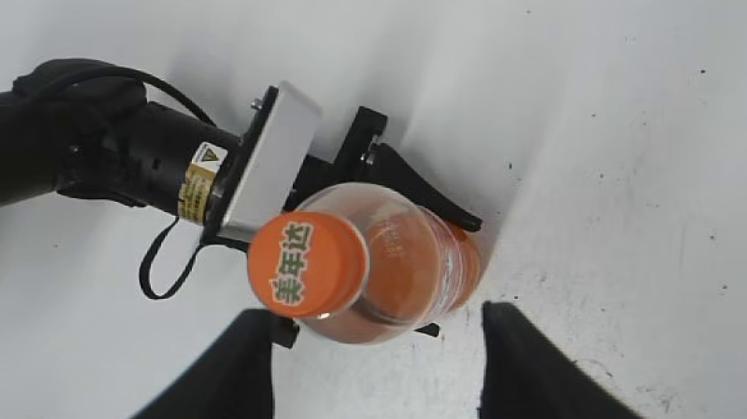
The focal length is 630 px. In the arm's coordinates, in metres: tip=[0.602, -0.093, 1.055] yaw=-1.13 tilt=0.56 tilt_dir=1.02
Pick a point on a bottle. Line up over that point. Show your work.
Bottle: at (361, 265)
Where the gripper would land: (515, 280)
Gap right in the image ≈ -0.020 m
Gap up in the image ≈ 0.016 m
Image right, in the arm's axes = (cos(yaw), sin(yaw)) = (cos(-1.13), sin(-1.13)) = (0.427, -0.904)
Image up, in the arm's axes = (-sin(yaw), cos(yaw)) = (0.904, 0.427)
Move = gap right × image right + gap up × image up = -0.020 × (0.427, -0.904) + 0.016 × (0.904, 0.427) = (0.006, 0.025) m
New position = tip + move = (0.602, -0.093) + (0.006, 0.025) = (0.608, -0.068) m
Distance to move = √(0.006² + 0.025²) = 0.026 m
Lined up to begin with (within 0.02 m)? 0.026 ≥ 0.02, so no
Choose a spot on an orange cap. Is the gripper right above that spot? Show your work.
Orange cap: at (307, 256)
Where the gripper would land: (515, 280)
Gap right in the image ≈ -0.030 m
Gap up in the image ≈ 0.019 m
Image right, in the arm's axes = (cos(yaw), sin(yaw)) = (cos(-1.13), sin(-1.13)) = (0.427, -0.904)
Image up, in the arm's axes = (-sin(yaw), cos(yaw)) = (0.904, 0.427)
Move = gap right × image right + gap up × image up = -0.030 × (0.427, -0.904) + 0.019 × (0.904, 0.427) = (0.004, 0.035) m
New position = tip + move = (0.602, -0.093) + (0.004, 0.035) = (0.606, -0.058) m
Distance to move = √(0.004² + 0.035²) = 0.035 m
Lined up (within 0.02 m)? 0.035 ≥ 0.02, so no
